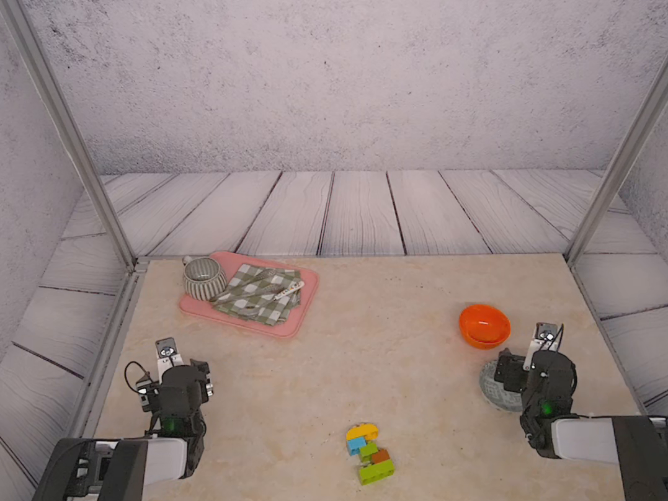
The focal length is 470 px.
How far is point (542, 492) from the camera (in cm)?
85.2
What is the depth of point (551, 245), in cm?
125.7
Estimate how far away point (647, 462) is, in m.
0.48
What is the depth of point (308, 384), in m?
1.00
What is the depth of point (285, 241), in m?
1.24
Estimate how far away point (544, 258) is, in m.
1.25
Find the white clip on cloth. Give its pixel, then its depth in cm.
(295, 286), 114.4 cm
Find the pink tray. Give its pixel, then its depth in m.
(273, 297), 1.129 m
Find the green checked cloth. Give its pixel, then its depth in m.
(270, 296), 1.131 m
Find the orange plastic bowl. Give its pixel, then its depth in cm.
(485, 327), 105.8 cm
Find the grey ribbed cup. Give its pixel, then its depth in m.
(205, 279), 1.091 m
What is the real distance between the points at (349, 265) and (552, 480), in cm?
65.8
